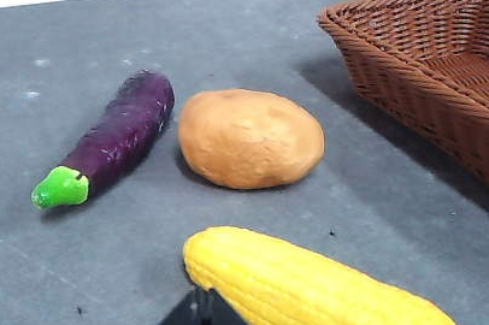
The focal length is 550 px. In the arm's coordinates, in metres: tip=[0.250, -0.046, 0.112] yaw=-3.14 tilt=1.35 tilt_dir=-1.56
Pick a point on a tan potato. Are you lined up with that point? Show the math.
Tan potato: at (246, 140)
Spot straight below the gripper: below the image
Error right in the image ≈ 0.024 m
Error up in the image ≈ 0.192 m
Image right, in the arm's axes = (cos(yaw), sin(yaw)) = (cos(-3.14), sin(-3.14)) = (-1.000, -0.002)
Image up, in the arm's axes = (-sin(yaw), cos(yaw)) = (0.002, -1.000)
Move = error right × image right + error up × image up = 0.024 × (-1.000, -0.002) + 0.192 × (0.002, -1.000) = (-0.024, -0.192) m
Goal = tip + move = (0.250, -0.046) + (-0.024, -0.192) = (0.226, -0.238) m
Length of the move = √((-0.024)² + (-0.192)²) = 0.193 m
Lined up (within 0.02 m)? 0.193 ≥ 0.02, so no
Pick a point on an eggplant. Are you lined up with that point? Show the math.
Eggplant: at (134, 122)
Spot straight below the gripper: below the image
Error right in the image ≈ -0.048 m
Error up in the image ≈ 0.238 m
Image right, in the arm's axes = (cos(yaw), sin(yaw)) = (cos(-3.14), sin(-3.14)) = (-1.000, -0.002)
Image up, in the arm's axes = (-sin(yaw), cos(yaw)) = (0.002, -1.000)
Move = error right × image right + error up × image up = -0.048 × (-1.000, -0.002) + 0.238 × (0.002, -1.000) = (0.048, -0.238) m
Goal = tip + move = (0.250, -0.046) + (0.048, -0.238) = (0.298, -0.284) m
Length of the move = √(0.048² + (-0.238)²) = 0.243 m
Lined up (within 0.02 m)? 0.243 ≥ 0.02, so no
